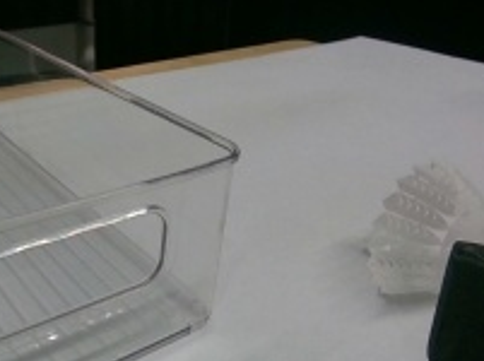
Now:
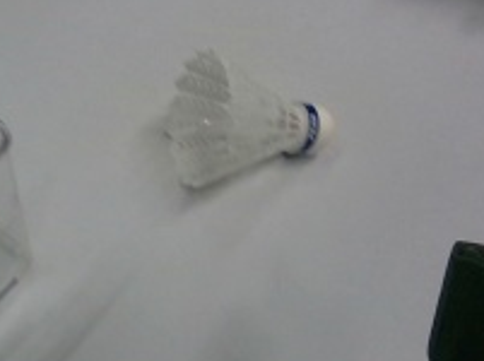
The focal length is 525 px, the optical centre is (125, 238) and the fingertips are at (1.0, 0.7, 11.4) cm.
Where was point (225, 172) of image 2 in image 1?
[428, 288]
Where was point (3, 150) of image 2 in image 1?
[230, 159]
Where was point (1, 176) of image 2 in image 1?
[220, 183]
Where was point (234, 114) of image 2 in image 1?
[449, 238]
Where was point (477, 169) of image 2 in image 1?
out of view
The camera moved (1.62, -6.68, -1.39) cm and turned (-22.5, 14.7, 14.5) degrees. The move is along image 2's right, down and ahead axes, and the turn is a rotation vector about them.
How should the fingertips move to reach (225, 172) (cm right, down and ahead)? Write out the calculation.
In image 1: (428, 288)
Lens distortion: small
Without the rotation = (428, 288) rotated by (22.5, -14.7, -14.5) degrees = (259, 24)
Disparity in y = 24 - 172 = -148 px
Pixels from centre = 24 - 238 = -214 px
Depth = (focal length * move down - pixels from centre * move ahead) / disparity = (525 * (-6.68) - (-214) * (-1.39)) / (-148) = (-3507 - 297.46) / (-148) = -3804.46 / (-148) = 25.7 cm
Right of the camera = (x - centre x) * depth / focal length = (225 - 125) * 25.7 / 525 = 4.9 cm
Down from the camera = (y - centre y) * depth / focal length = (172 - 238) * 25.7 / 525 = -3.2 cm
Offset = (right, down, depth) - fingertips = (4.9, -3.2, 25.7) - (1.0, 0.7, 11.4) = (3.9, -3.9, 14.3) cm
Between the fingers? no
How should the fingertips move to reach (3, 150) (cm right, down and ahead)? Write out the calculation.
In image 1: (230, 159)
Lens distortion: small
Without the rotation = (230, 159) rotated by (22.5, -14.7, -14.5) degrees = (44, -85)
Disparity in y = -85 - 150 = -235 px
Pixels from centre = -85 - 238 = -323 px
Depth = (focal length * move down - pixels from centre * move ahead) / disparity = (525 * (-6.68) - (-323) * (-1.39)) / (-235) = (-3507 - 448.97) / (-235) = -3955.97 / (-235) = 16.8 cm
Right of the camera = (x - centre x) * depth / focal length = (3 - 125) * 16.8 / 525 = -3.9 cm
Down from the camera = (y - centre y) * depth / focal length = (150 - 238) * 16.8 / 525 = -2.8 cm
Offset = (right, down, depth) - fingertips = (-3.9, -2.8, 16.8) - (1.0, 0.7, 11.4) = (-4.9, -3.5, 5.4) cm
Between the fingers? no
